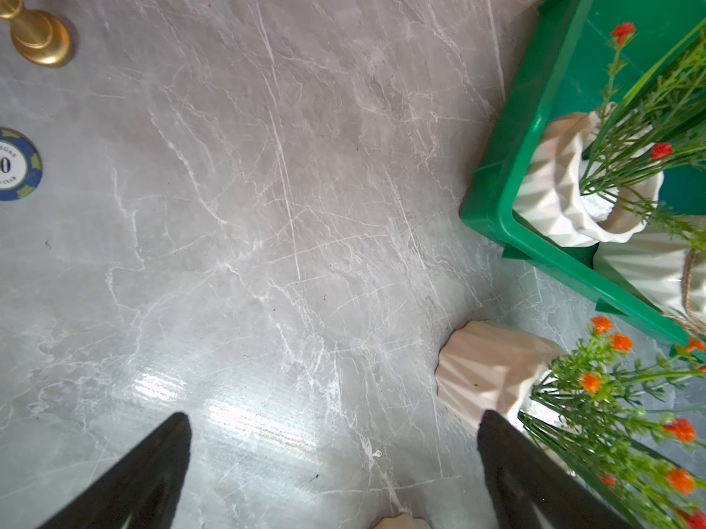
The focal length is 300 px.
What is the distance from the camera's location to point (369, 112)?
0.773ft

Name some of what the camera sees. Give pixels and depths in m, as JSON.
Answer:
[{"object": "blue poker chip", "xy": [0, 165], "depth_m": 0.167}]

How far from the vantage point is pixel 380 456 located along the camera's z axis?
0.845ft

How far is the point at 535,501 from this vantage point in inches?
2.99

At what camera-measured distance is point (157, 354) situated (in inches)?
7.90

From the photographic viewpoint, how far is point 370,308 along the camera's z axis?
9.72 inches

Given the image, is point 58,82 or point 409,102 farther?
point 409,102

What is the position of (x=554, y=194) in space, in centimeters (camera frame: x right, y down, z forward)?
(13.3, -4.4, 20.4)

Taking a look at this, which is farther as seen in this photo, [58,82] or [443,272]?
[443,272]

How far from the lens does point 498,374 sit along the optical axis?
0.213 meters

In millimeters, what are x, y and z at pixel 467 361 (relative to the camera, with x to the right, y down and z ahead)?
(88, 71, 237)

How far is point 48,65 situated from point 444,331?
1.086ft

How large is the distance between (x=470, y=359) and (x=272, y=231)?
17.8cm

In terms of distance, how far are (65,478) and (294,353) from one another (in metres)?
0.166

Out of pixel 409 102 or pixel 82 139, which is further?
pixel 409 102

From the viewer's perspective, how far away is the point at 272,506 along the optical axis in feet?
0.761

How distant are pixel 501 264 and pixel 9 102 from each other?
1.234 ft

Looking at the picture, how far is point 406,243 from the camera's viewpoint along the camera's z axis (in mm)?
253
